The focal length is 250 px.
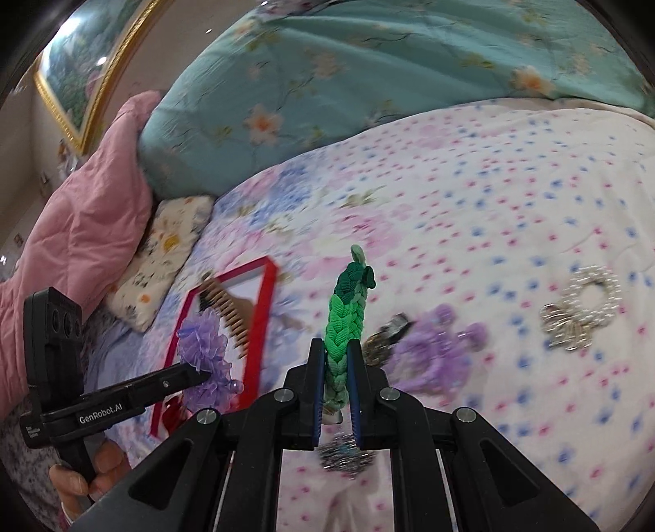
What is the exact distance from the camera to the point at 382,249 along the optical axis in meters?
0.301

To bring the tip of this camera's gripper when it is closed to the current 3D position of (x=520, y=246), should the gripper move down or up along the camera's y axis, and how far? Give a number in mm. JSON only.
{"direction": "up", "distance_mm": 69}

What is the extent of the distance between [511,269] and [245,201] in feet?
1.845

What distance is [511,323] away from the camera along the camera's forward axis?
159 millimetres

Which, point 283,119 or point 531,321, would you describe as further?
point 283,119

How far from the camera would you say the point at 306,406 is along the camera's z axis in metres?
0.076

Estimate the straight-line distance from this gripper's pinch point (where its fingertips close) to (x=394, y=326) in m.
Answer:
0.110

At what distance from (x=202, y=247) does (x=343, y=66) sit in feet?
1.782

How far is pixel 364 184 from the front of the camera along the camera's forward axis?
0.395 meters

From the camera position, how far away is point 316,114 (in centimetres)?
42.3

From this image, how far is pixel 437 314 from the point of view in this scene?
7.45 inches

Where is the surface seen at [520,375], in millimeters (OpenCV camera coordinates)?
(132, 66, 131)

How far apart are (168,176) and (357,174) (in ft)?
2.018

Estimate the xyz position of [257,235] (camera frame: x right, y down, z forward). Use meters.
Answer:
(-0.142, -0.087, 0.459)

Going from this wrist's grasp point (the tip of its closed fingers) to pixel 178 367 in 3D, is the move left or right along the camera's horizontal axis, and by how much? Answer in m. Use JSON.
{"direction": "left", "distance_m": 0.114}

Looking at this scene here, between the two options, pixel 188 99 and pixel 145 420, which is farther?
pixel 188 99

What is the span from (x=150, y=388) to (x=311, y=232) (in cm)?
31.1

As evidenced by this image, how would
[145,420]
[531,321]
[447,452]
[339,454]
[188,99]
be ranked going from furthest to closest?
[188,99] → [145,420] → [339,454] → [531,321] → [447,452]

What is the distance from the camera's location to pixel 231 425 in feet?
0.223

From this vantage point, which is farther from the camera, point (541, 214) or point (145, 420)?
point (145, 420)

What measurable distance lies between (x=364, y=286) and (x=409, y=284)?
13.0 centimetres

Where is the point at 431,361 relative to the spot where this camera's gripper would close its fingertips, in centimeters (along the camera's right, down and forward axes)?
(7.3, 2.4, 4.3)

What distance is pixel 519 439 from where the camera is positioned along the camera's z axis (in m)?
0.105

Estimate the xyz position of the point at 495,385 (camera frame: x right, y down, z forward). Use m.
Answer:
(0.115, 0.074, 0.140)

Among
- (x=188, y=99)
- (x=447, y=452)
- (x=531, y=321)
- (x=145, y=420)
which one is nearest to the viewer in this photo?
(x=447, y=452)

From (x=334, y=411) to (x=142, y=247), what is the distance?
2.714 ft

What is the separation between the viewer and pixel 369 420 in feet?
0.230
